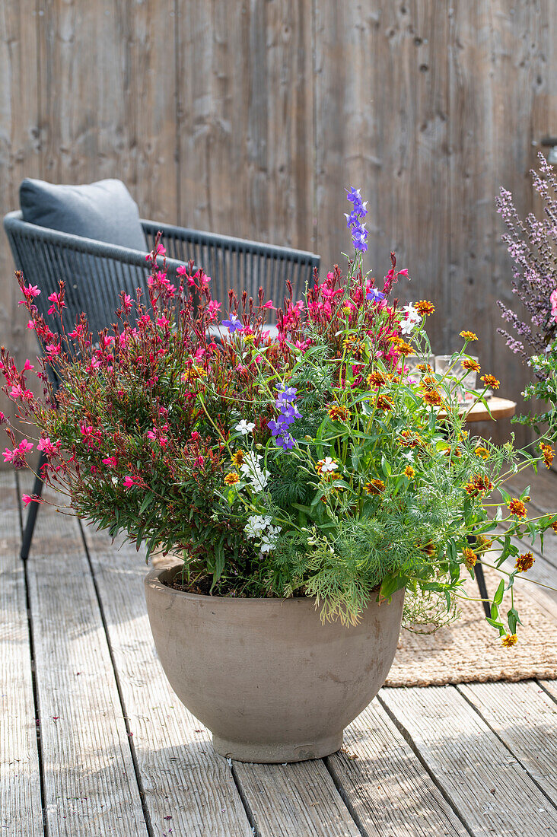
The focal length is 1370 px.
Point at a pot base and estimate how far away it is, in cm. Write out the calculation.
Pixel: (276, 749)
Endpoints: (216, 751), (340, 747)
Size in pixels = √((340 − 216)² + (751 − 747)²) = 124 px
Real size ≈ 18.9 cm
Depth = focal length × real size / size in pixels = 1370 × 18.9 / 124 = 208.8 cm
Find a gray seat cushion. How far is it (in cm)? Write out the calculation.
Pixel: (84, 211)
Endpoints: (19, 194), (140, 224)
Size in pixels = √((140 − 19)² + (224 − 194)²) = 125 px
Real size ≈ 29.6 cm
Depth = focal length × real size / size in pixels = 1370 × 29.6 / 125 = 324.4 cm
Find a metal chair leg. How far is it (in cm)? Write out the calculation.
Pixel: (33, 511)
Endpoints: (23, 560), (42, 453)
Size in pixels = √((42 − 23)² + (560 − 453)²) = 109 px
Real size ≈ 24.3 cm
Depth = focal length × real size / size in pixels = 1370 × 24.3 / 109 = 305.4 cm
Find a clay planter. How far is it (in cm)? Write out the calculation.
Pixel: (271, 667)
Endpoints: (155, 644), (379, 687)
Size in pixels = √((379 − 155)² + (687 − 644)²) = 228 px
Real size ≈ 33.4 cm
Depth = focal length × real size / size in pixels = 1370 × 33.4 / 228 = 200.7 cm
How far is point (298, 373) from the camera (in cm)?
197.5
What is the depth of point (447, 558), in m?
1.95
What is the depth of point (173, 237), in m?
3.62
